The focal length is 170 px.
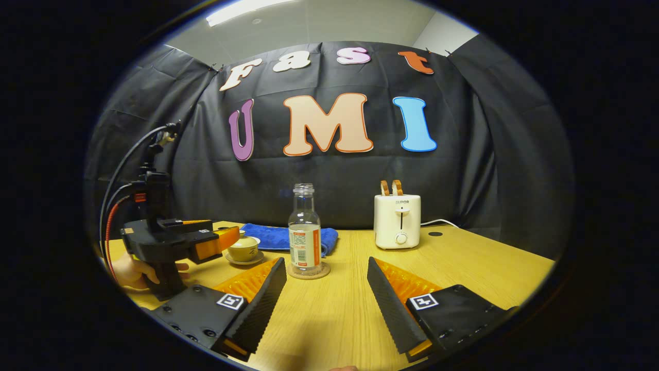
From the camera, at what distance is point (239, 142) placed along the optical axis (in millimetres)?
670

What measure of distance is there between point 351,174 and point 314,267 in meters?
0.440

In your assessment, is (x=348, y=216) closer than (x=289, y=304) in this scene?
No

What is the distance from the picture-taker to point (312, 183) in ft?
2.201

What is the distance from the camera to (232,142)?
26.70 inches

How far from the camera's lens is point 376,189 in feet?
2.099

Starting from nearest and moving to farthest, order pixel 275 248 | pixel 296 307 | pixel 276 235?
pixel 296 307 → pixel 275 248 → pixel 276 235

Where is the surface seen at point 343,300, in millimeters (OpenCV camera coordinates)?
(20, 200, 207)

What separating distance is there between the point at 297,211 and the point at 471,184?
749 mm

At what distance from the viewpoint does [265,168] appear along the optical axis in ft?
2.272

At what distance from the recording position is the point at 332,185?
25.99 inches

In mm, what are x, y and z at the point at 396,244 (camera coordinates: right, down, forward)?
(184, 173, 407)

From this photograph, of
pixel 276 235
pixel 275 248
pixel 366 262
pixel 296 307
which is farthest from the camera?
pixel 276 235

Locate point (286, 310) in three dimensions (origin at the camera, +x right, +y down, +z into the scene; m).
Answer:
(-0.065, 0.203, 0.175)

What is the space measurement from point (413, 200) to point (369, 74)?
72.1 centimetres

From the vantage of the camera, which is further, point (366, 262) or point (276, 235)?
point (276, 235)

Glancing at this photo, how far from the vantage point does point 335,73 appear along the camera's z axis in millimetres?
641

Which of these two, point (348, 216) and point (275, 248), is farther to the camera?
point (348, 216)

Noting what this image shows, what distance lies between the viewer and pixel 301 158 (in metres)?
0.668

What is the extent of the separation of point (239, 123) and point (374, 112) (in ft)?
2.078

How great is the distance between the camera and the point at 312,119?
0.642 metres

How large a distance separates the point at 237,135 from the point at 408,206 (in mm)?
795

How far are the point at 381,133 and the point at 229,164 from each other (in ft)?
2.322
